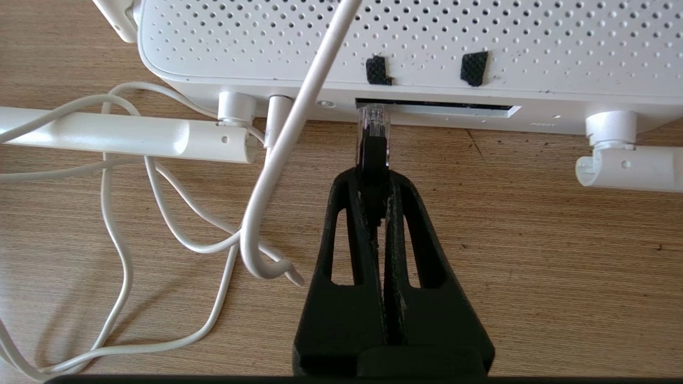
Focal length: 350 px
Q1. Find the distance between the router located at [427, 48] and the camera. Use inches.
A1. Approx. 5 inches

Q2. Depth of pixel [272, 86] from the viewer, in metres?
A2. Approx. 0.13 metres

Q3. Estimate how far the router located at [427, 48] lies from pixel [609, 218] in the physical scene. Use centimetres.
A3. Approx. 10 centimetres

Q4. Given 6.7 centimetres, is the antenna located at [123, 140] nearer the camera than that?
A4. No

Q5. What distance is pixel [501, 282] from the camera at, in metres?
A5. Approx. 0.14 metres

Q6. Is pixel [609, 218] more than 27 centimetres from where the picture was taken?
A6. No

